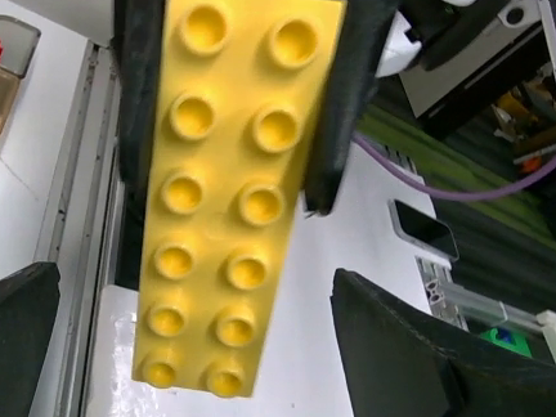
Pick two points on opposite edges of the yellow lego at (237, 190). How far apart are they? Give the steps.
Physical size ≈ 3.1 cm
Edge pixels: (149, 176), (295, 200)
Size in pixels = sqrt((295 - 149)^2 + (200 - 176)^2) = 148 px
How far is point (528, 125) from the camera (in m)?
4.244
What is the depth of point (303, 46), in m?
0.093
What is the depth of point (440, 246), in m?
0.852
